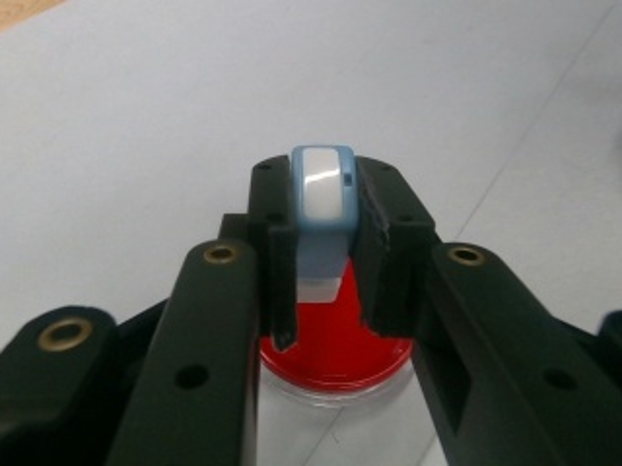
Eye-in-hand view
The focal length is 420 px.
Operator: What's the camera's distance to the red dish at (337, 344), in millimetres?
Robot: approx. 157 millimetres
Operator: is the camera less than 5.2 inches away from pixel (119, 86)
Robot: no
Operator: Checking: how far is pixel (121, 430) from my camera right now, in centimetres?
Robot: approx. 4.5 centimetres
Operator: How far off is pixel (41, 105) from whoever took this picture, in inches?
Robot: approx. 8.9 inches
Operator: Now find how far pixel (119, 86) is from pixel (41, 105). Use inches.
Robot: approx. 1.7 inches
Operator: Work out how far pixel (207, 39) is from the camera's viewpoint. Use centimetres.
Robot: approx. 27.3 centimetres
